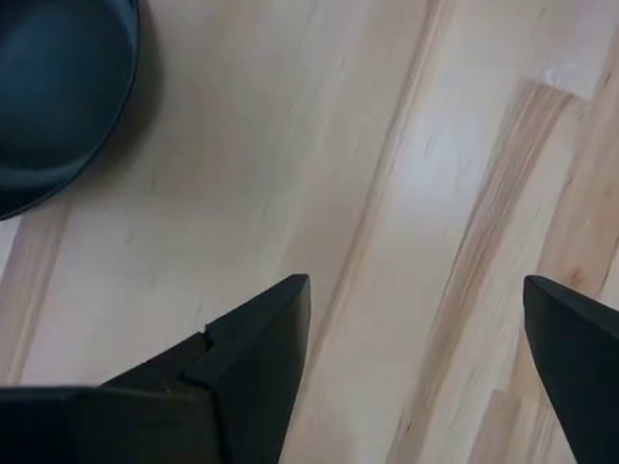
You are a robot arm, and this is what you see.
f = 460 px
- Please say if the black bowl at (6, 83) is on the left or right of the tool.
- left
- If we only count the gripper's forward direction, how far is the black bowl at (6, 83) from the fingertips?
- 158 mm
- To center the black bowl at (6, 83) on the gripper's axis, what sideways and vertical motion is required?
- 211 mm to the left, 39 mm up
